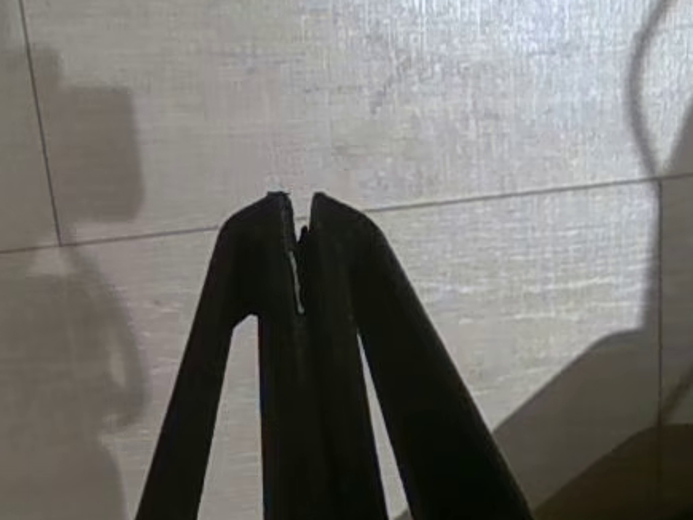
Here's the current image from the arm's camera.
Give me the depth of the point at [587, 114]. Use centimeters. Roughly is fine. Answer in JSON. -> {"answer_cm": 49}
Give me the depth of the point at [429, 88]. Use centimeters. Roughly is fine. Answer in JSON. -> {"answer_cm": 48}
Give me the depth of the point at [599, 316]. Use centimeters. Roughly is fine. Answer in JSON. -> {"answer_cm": 52}
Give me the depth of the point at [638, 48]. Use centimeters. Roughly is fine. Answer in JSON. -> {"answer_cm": 49}
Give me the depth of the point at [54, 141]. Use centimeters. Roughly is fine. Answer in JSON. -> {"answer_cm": 47}
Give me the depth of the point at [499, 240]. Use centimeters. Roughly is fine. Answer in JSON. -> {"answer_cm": 51}
